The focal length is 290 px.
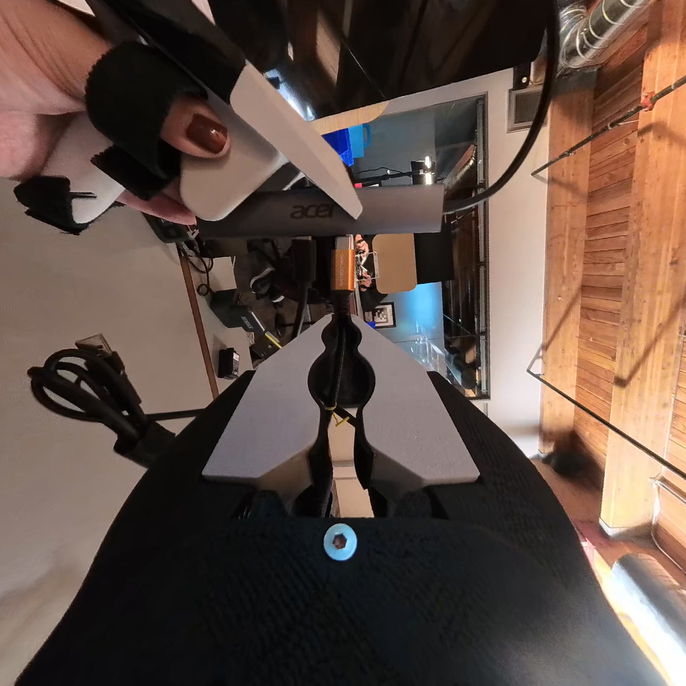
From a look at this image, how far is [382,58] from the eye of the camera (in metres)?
0.38

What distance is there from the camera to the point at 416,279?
1.64 m

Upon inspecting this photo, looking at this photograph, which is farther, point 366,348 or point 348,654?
point 366,348

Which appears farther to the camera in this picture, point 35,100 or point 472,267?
point 472,267

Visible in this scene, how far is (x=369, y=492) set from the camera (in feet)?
1.95

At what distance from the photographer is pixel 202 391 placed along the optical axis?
0.51 m

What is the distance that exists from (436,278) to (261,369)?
5.208 feet

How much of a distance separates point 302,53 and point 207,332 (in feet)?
1.43

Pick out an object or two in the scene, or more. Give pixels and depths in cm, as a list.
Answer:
- black plug (304,259): 14.6 cm
- white table (75,277): 31.2 cm
- hub (401,212): 13.4 cm

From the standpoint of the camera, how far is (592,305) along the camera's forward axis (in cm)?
331.5

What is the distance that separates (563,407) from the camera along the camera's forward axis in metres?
3.83

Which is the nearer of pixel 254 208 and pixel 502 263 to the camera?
pixel 254 208

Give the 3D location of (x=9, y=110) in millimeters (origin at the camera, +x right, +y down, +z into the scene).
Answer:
(-124, -86, 107)

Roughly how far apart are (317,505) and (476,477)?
0.13 m

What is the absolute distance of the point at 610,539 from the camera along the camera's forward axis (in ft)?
9.47

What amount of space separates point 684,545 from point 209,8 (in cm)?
436.6

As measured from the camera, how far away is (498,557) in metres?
0.05

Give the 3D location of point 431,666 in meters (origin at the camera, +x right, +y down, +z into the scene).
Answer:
(0.012, 0.043, 0.038)
